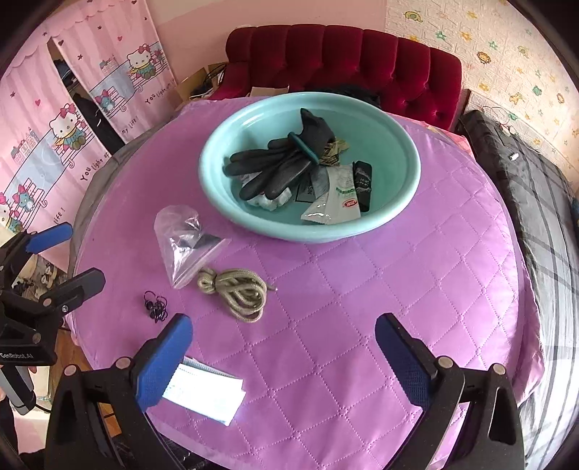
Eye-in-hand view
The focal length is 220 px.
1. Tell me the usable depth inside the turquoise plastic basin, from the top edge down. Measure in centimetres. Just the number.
9.7
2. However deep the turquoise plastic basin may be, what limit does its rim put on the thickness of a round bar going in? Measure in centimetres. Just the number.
25.4
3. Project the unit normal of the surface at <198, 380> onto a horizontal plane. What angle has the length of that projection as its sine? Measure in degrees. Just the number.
35
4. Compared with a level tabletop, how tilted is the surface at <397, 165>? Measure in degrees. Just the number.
68
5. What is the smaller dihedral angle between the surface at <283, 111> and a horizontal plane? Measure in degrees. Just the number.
64
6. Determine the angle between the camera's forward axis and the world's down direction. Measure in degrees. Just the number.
30
